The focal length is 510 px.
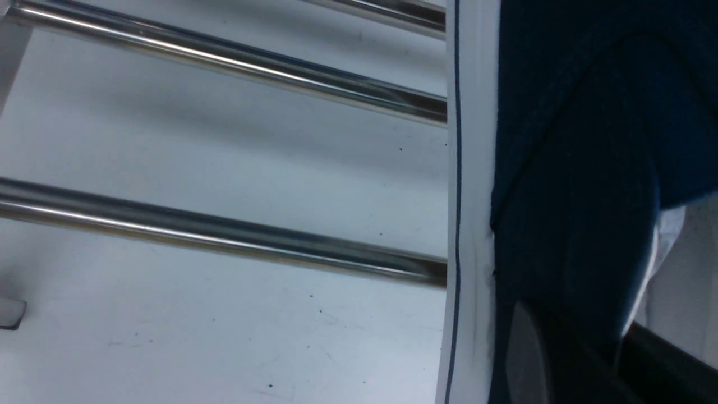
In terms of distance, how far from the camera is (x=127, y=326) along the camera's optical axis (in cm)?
21.3

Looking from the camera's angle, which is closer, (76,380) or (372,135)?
(76,380)

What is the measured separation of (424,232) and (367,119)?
0.07 meters

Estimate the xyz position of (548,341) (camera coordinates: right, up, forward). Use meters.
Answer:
(0.035, -0.025, 0.095)

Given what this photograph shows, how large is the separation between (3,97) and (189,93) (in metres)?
0.08

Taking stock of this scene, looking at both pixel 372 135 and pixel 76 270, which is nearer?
pixel 76 270

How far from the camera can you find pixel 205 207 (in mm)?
234

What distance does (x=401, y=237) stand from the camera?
251 mm

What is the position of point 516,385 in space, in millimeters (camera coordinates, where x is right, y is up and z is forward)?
(33, -38, 109)

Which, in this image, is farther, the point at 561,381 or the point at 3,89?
the point at 3,89

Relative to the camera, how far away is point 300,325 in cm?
22.9

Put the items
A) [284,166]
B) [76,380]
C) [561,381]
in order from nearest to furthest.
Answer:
[561,381] < [76,380] < [284,166]

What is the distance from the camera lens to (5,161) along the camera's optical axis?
22.0 cm

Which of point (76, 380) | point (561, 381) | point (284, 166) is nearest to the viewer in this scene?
point (561, 381)

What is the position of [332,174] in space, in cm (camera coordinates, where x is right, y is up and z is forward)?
(-1.5, 1.7, 25.2)

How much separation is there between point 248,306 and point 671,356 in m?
0.17

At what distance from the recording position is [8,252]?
0.690 feet

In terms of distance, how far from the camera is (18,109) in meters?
0.23

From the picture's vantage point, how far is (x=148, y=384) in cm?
20.9

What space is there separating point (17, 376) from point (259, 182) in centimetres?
12.5

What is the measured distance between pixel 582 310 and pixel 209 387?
16.3 cm

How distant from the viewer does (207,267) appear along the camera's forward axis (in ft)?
0.74

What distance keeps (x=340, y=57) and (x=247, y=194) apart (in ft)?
0.29
